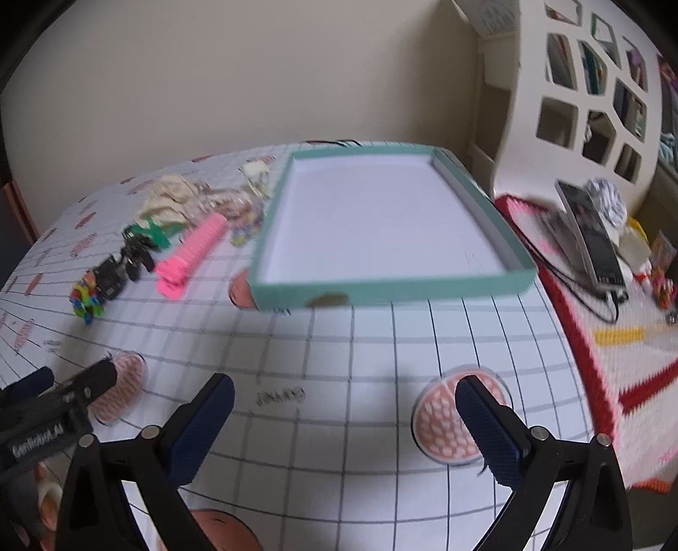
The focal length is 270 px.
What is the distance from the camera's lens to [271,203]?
0.255m

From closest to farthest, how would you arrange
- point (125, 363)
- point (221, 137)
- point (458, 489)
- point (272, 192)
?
point (458, 489) → point (125, 363) → point (272, 192) → point (221, 137)

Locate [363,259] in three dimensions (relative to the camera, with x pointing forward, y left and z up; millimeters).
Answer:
(231, -21, 14)

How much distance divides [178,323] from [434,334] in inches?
7.91

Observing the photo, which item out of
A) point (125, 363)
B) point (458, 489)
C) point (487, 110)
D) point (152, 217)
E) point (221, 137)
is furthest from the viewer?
point (221, 137)

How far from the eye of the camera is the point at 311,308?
19.4 centimetres

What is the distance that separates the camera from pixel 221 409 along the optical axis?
8.8cm

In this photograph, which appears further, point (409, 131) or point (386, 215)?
point (409, 131)

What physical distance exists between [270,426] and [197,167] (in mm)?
552

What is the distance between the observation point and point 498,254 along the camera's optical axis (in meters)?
0.231

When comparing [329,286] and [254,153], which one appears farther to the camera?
[254,153]

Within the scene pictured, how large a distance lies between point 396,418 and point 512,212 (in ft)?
1.054

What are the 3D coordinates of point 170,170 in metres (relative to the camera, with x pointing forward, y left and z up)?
(0.518, 0.405, 0.262)

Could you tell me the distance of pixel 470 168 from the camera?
1.825ft

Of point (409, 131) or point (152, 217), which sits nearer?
point (152, 217)

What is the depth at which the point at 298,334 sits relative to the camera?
180 mm

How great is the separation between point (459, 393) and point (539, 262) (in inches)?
8.79

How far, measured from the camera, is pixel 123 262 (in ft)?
0.749

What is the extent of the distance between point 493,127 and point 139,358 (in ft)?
2.440

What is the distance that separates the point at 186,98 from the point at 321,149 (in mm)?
466

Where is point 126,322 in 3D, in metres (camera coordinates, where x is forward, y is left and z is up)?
(0.192, 0.203, -0.039)

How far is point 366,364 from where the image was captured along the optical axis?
0.161 metres

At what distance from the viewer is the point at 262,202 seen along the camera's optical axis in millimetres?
302
